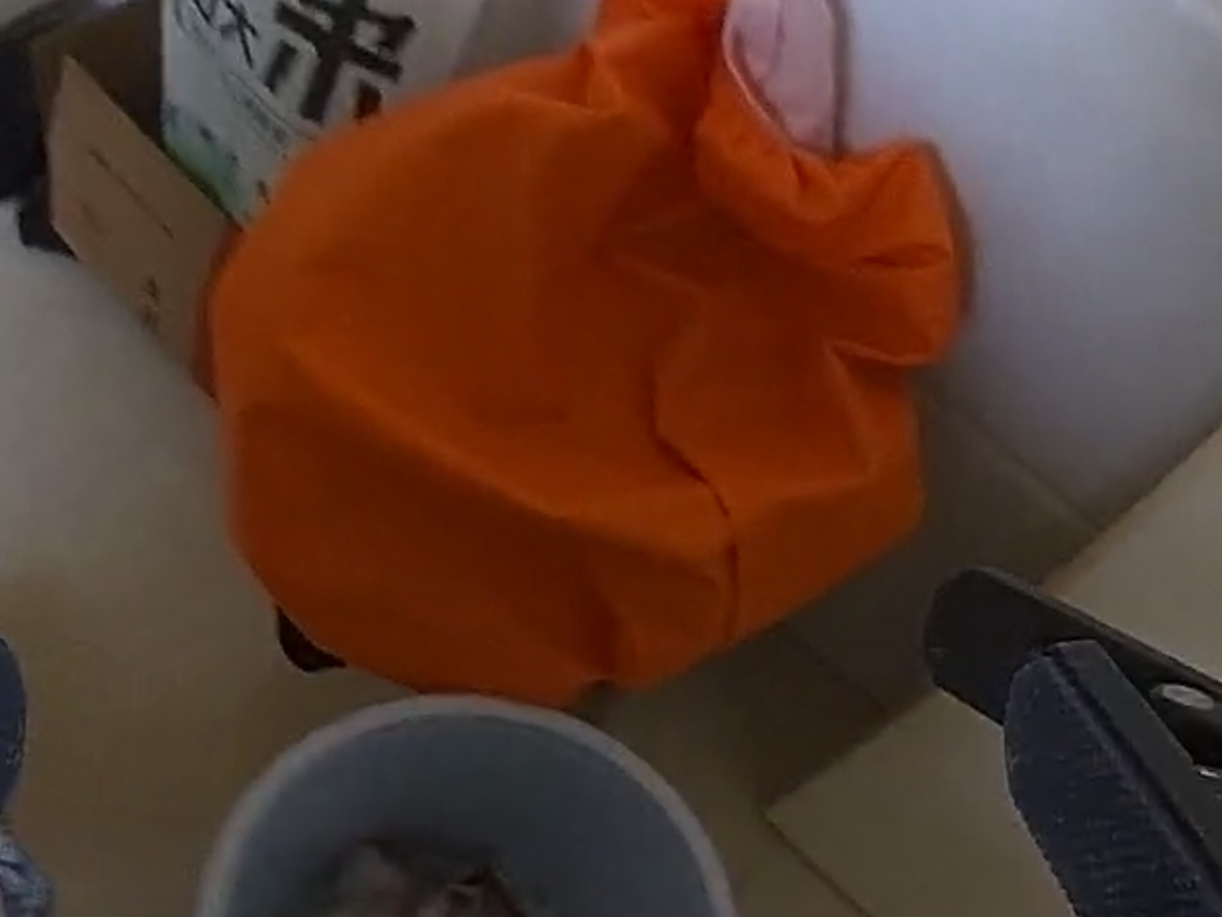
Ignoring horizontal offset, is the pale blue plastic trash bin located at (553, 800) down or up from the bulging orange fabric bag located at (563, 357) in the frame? down
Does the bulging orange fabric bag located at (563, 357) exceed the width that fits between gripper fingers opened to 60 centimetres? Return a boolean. false
